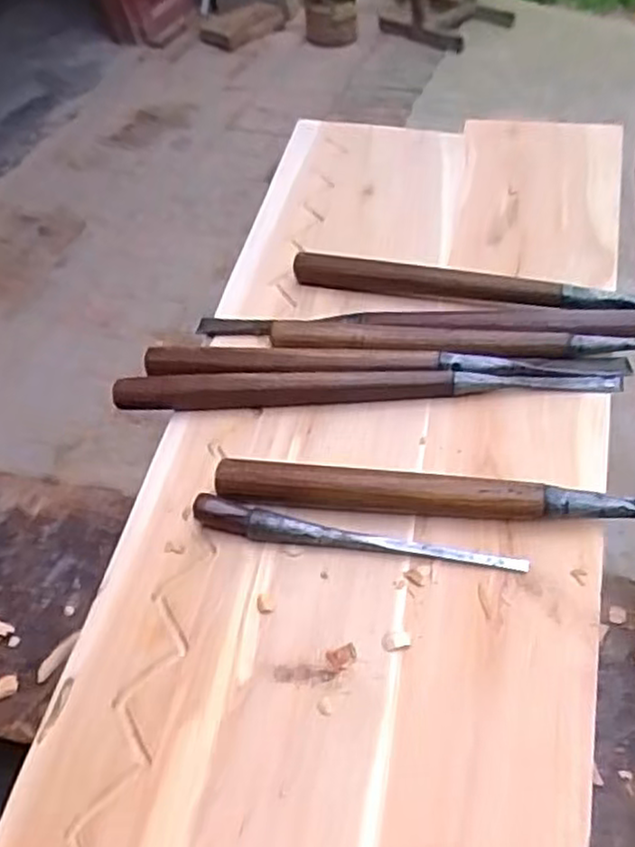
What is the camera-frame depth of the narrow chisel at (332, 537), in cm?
30.6
